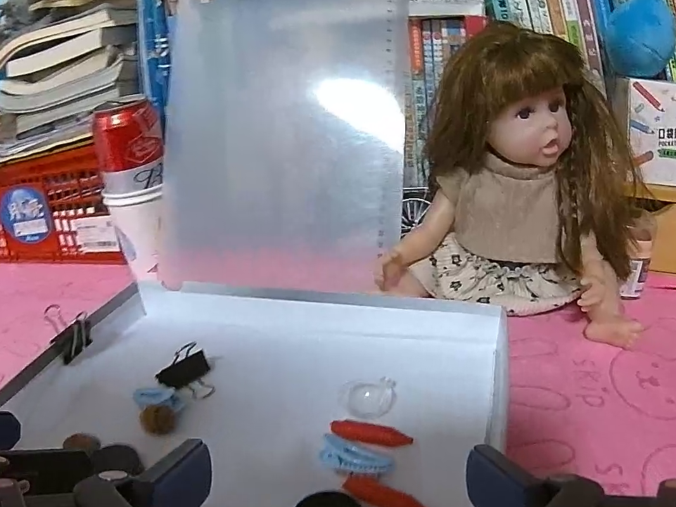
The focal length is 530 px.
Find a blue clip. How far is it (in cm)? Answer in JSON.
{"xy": [340, 457], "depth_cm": 26.6}
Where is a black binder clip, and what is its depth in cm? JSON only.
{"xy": [187, 368], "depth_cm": 33.9}
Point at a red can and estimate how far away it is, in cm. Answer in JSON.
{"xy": [124, 126], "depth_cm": 41.8}
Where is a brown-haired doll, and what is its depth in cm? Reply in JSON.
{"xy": [527, 228], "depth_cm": 38.6}
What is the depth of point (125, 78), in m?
0.467
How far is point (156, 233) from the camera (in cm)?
48.0
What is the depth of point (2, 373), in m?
0.370
